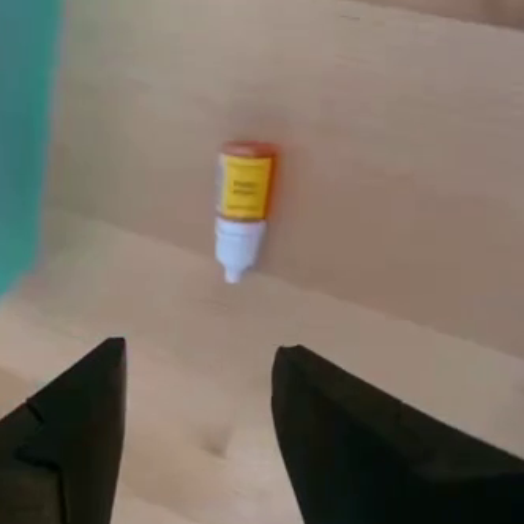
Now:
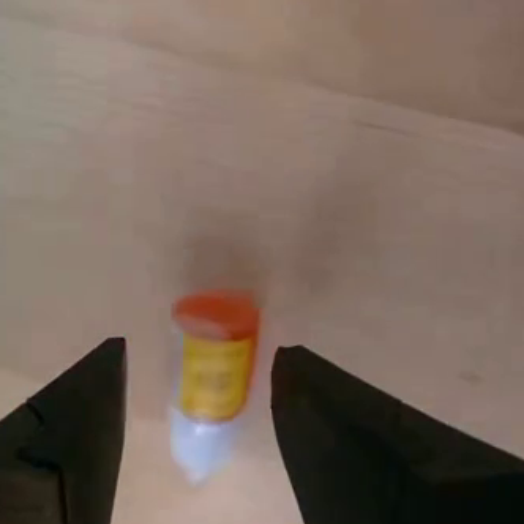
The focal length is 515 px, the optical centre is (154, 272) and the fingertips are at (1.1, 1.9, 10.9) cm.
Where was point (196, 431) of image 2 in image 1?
[234, 229]
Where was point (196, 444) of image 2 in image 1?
[233, 244]
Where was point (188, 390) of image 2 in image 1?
[228, 197]
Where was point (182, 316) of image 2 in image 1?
[225, 146]
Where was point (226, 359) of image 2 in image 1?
[254, 171]
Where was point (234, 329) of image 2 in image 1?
[261, 152]
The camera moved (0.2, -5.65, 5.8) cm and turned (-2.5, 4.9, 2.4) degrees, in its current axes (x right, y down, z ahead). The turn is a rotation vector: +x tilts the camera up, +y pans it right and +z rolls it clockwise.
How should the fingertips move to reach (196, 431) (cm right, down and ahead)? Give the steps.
Same point in image 1: (234, 229)
Lens distortion: small
Without the rotation = (234, 229) rotated by (2.5, -4.9, -2.4) degrees = (187, 204)
Parallax in y = 204 - 431 = -227 px
Pixels from centre = 204 - 272 = -68 px
Depth = (focal length * move down - pixels from centre * move ahead) / parallax = (515 * (-5.65) - (-68) * 5.8) / (-227) = (-2909.75 - (-394.4)) / (-227) = -2515.35 / (-227) = 11.1 cm
Right of the camera = (x - centre x) * depth / focal length = (196 - 154) * 11.1 / 515 = 0.9 cm
Down from the camera = (y - centre y) * depth / focal length = (431 - 272) * 11.1 / 515 = 3.4 cm
From the fingertips = (right, down, depth) - fingertips = (0.9, 3.4, 11.1) - (1.1, 1.9, 10.9) = (-0.2, 1.5, 0.2) cm
Is that point where the fingertips would close? maybe
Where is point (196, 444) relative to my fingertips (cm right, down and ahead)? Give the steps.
Same point in image 1: (233, 244)
Lens distortion: small
Without the rotation = (233, 244) rotated by (2.5, -4.9, -2.4) degrees = (187, 219)
Parallax in y = 219 - 444 = -225 px
Pixels from centre = 219 - 272 = -53 px
Depth = (focal length * move down - pixels from centre * move ahead) / parallax = (515 * (-5.65) - (-53) * 5.8) / (-225) = (-2909.75 - (-307.4)) / (-225) = -2602.35 / (-225) = 11.6 cm
Right of the camera = (x - centre x) * depth / focal length = (196 - 154) * 11.6 / 515 = 0.9 cm
Down from the camera = (y - centre y) * depth / focal length = (444 - 272) * 11.6 / 515 = 3.9 cm
From the fingertips = (right, down, depth) - fingertips = (0.9, 3.9, 11.6) - (1.1, 1.9, 10.9) = (-0.2, 2.0, 0.7) cm
Is that point where the fingertips would close? no
